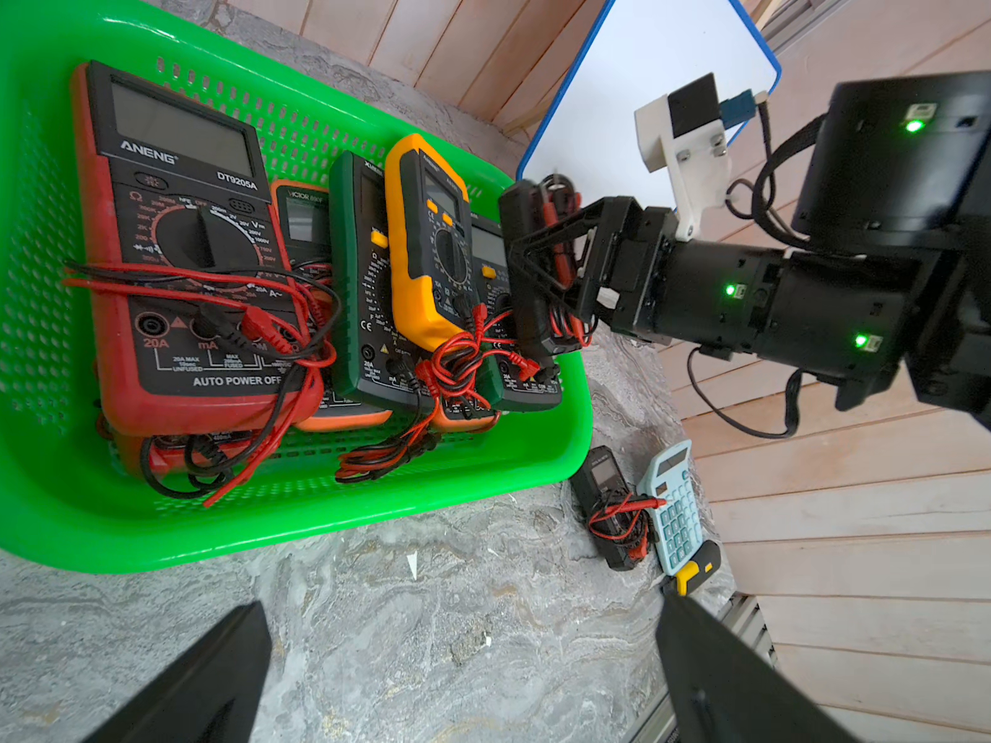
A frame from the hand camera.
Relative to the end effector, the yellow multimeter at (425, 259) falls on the left.
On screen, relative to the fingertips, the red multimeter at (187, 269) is higher.
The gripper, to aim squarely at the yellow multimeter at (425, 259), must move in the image up.
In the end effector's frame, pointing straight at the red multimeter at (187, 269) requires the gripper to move up.
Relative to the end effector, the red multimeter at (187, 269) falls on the left.
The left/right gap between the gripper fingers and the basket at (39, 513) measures 5.8 in to the left.
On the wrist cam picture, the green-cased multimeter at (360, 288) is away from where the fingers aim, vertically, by 0.7 in up.
